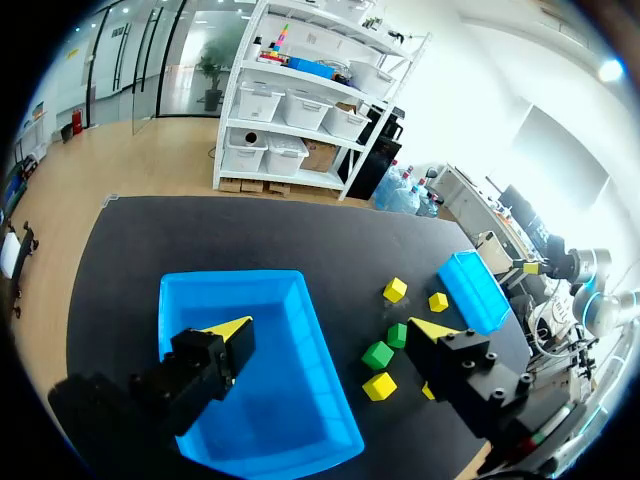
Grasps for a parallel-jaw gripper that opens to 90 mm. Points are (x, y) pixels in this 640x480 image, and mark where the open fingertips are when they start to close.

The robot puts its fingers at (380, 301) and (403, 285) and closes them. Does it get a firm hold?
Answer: Yes

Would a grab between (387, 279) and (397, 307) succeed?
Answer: Yes

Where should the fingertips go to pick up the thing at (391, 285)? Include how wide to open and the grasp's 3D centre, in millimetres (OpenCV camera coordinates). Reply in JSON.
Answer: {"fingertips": [[381, 284], [402, 299]], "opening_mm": 52, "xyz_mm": [119, 92, 382]}

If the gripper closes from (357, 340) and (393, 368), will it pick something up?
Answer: Yes

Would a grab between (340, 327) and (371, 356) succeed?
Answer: No

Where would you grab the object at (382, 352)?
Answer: [[362, 346], [386, 368]]

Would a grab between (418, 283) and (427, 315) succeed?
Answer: No

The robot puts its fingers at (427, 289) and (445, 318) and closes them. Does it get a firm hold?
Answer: Yes

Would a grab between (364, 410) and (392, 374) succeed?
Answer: Yes

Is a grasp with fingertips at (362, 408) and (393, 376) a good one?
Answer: Yes

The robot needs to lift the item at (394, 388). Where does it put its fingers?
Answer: [[359, 368], [392, 404]]

